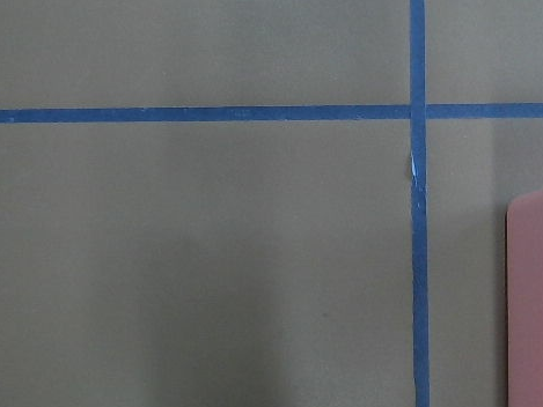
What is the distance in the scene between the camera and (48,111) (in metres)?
0.381

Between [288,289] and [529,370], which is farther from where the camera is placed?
[288,289]

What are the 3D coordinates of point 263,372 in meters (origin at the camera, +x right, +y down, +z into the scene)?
(-0.006, 0.115, 0.369)

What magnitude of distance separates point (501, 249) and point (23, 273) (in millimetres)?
331

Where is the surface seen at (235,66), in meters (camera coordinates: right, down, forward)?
(-0.025, -0.097, 0.375)

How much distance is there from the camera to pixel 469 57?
36.8 centimetres

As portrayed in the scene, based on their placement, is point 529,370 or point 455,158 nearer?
point 529,370

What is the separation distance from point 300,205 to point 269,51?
0.111m

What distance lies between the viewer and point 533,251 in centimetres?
31.1

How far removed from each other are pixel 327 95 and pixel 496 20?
12.6 cm

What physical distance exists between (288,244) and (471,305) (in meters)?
0.128

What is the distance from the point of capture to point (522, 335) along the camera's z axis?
1.085 feet

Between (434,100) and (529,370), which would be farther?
(434,100)

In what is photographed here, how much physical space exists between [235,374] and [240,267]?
72mm

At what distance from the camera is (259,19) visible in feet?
1.232

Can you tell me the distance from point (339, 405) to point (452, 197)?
0.159 metres

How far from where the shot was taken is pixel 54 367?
1.233ft

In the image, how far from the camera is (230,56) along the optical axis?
1.232 feet

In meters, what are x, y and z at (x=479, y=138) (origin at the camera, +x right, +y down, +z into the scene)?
(0.141, -0.045, 0.366)

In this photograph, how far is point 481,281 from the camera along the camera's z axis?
0.363 meters

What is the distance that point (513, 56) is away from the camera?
36.6cm
